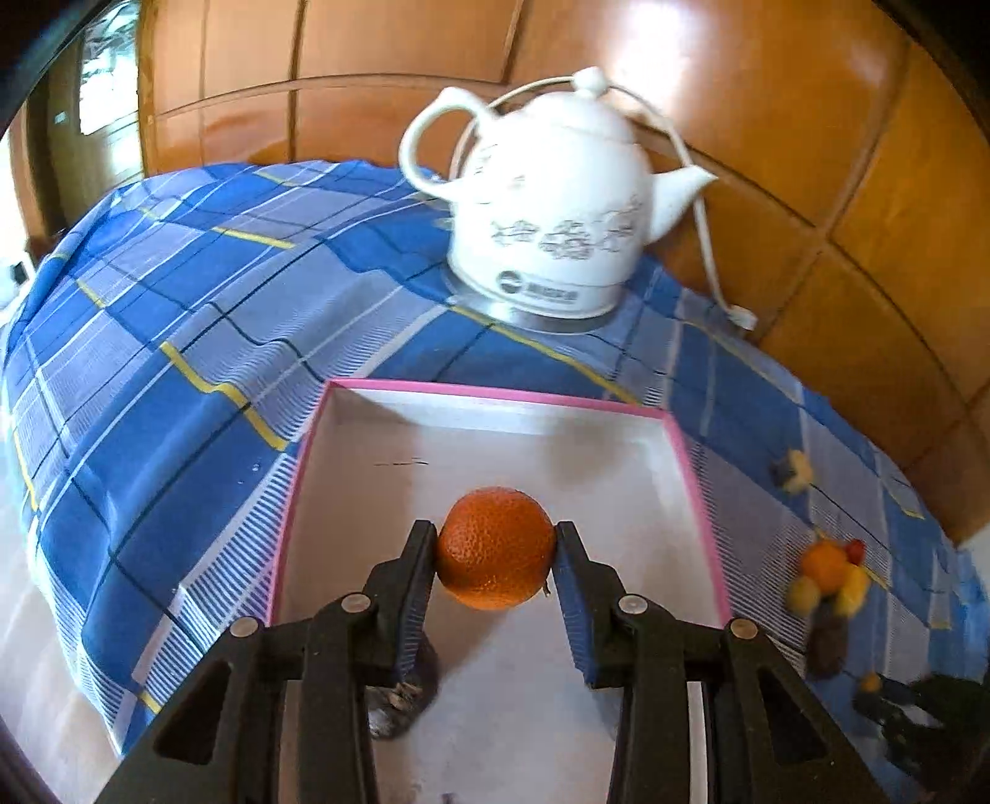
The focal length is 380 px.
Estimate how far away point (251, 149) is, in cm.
47.1
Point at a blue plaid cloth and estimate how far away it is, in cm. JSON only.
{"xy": [173, 347], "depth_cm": 18.3}
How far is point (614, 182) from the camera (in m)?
0.19
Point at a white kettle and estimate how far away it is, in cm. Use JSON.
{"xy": [558, 202], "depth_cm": 20.0}
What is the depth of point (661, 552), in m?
0.18
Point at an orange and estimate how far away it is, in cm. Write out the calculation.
Location: (496, 542)
Edges: (441, 531), (549, 567)
Size in pixels = √((549 − 441)² + (567 − 531)²) = 114 px
Physical size ≈ 3.3 cm
Depth = focal length × physical size ÷ size in pixels = 380 × 3.3 ÷ 114 = 11.0 cm
